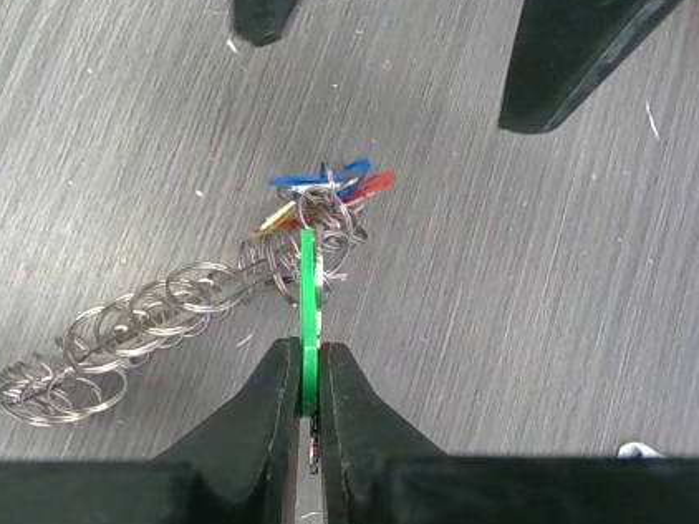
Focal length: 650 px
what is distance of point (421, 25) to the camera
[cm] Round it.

It's about 37 centimeters away.

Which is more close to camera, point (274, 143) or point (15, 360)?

Closer: point (15, 360)

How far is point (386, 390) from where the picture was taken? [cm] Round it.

It's 35 centimeters away.

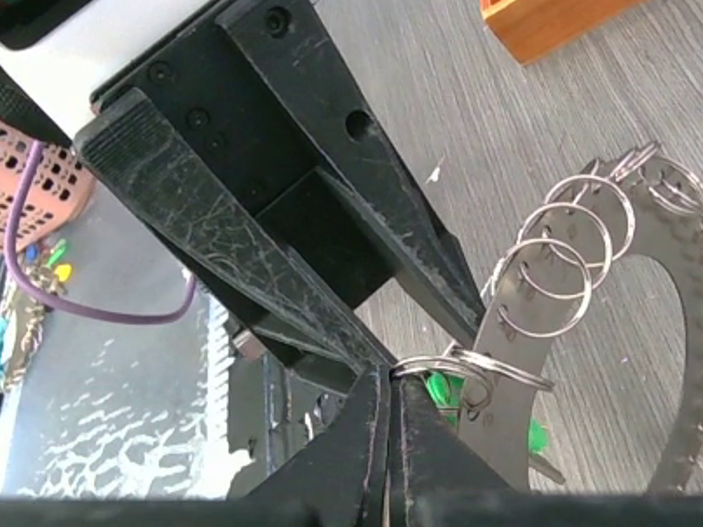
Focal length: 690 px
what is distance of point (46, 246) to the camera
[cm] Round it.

It's about 93 centimeters away.

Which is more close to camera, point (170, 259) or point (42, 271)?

Closer: point (170, 259)

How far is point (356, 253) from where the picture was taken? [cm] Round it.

It's 22 centimeters away.

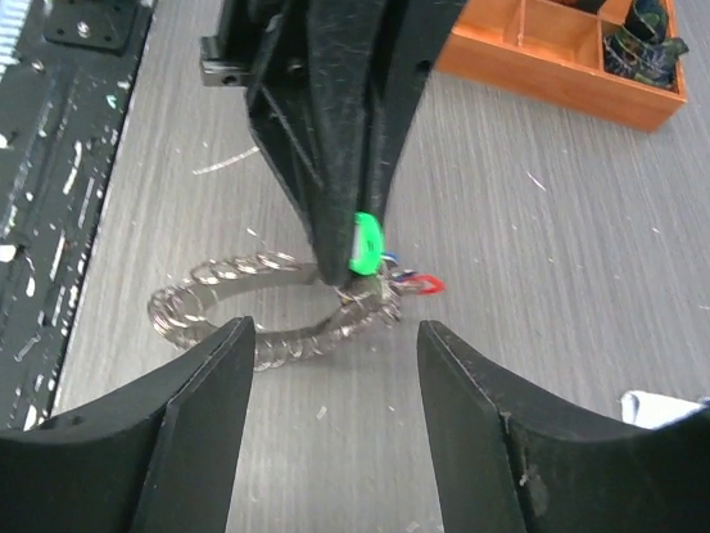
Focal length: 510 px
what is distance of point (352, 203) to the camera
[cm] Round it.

It's about 18 centimeters away.

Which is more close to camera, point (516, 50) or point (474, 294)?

Closer: point (474, 294)

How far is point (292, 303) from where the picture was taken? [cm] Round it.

It's 38 centimeters away.

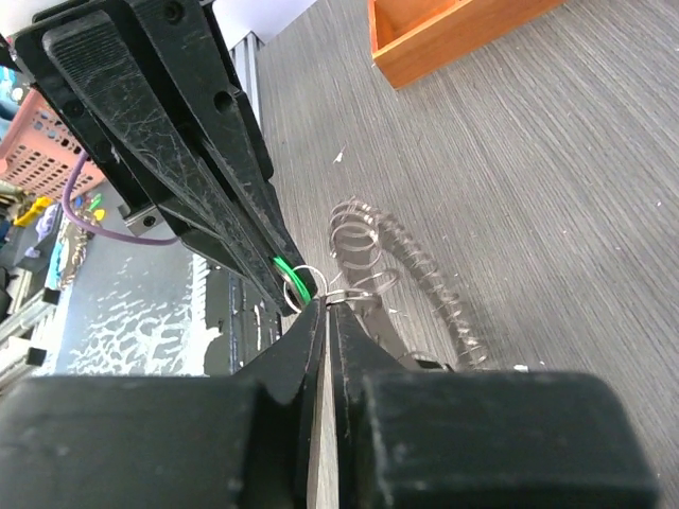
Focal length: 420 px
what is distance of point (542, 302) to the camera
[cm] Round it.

It's about 27 centimeters away.

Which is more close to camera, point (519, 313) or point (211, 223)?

Closer: point (211, 223)

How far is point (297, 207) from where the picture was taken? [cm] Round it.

It's 45 centimeters away.

